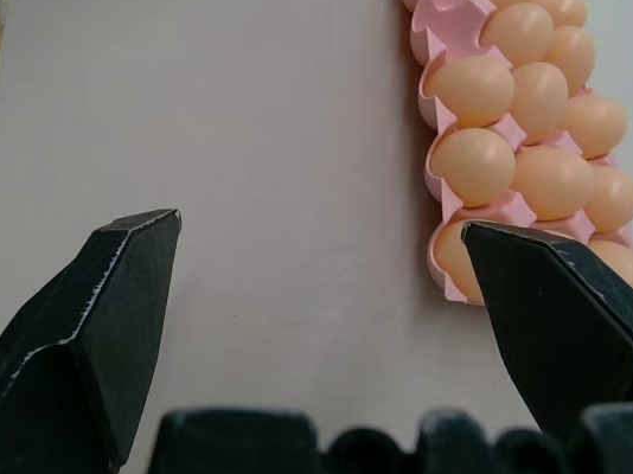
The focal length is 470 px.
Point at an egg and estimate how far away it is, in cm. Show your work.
Location: (472, 159)
Opposite edges: (446, 135), (503, 191)
Size in pixels = √((503 - 446)² + (191 - 135)²) = 80 px
True size ≈ 3.9 cm
Depth = focal length × true size / size in pixels = 470 × 3.9 / 80 = 22.9 cm
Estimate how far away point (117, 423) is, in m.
0.066
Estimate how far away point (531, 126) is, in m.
0.265
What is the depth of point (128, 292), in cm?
7.2
